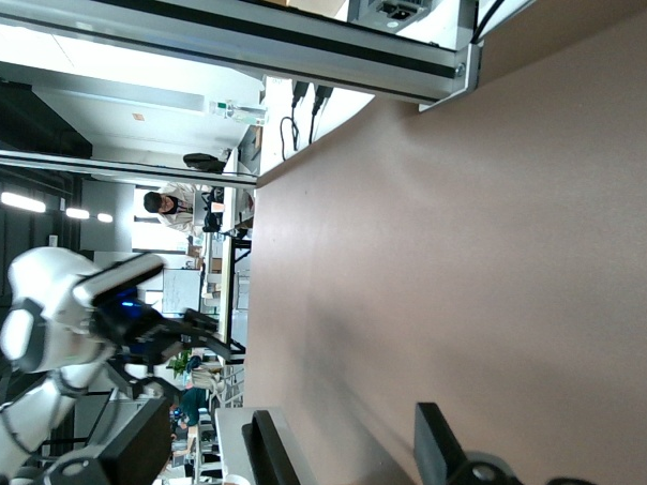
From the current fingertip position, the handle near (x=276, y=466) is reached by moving 2 cm to the left, 12 cm down and 15 cm forward.
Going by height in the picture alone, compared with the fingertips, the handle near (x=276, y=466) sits lower.
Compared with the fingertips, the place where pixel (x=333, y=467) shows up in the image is lower.
